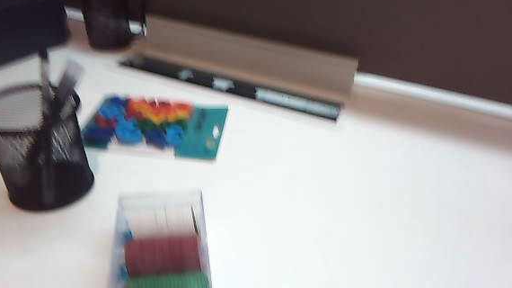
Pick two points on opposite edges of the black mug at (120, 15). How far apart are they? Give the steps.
Actual size ~ 10.1 cm
Edge pixels: (83, 15), (145, 15)
Apparent size = 145 - 83 = 62 px
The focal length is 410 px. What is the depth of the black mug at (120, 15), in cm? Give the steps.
Depth = focal length * actual size / apparent size = 410 * 10.1 / 62 = 66.8 cm
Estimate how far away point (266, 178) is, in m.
0.47
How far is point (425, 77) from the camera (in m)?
0.61
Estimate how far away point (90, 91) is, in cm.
59.7
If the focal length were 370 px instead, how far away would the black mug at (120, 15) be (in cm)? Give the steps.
Depth = focal length * actual size / apparent size = 370 * 10.1 / 62 = 60.3 cm
